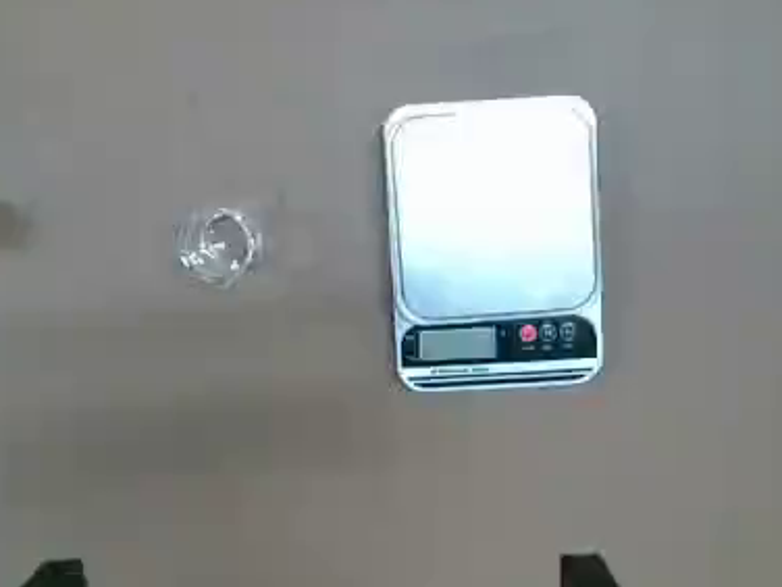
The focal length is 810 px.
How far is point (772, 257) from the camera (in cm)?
58.6
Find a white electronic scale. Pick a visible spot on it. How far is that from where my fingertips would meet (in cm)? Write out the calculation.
Where the fingertips would meet: at (330, 560), depth: about 15.6 cm
White electronic scale: at (496, 244), depth: about 56.1 cm
Ahead = object depth - fingertip depth = 56.1 - 15.6 = 40.5 cm
Right of the fingertips: about 9.3 cm
Down from the fingertips: about -7.8 cm
Distance = sqrt(ahead^2 + right^2 + down^2) = sqrt(40.5^2 + 9.3^2 + (-7.8)^2) = 42.3 cm
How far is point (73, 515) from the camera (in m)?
0.619
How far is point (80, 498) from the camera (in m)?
0.618
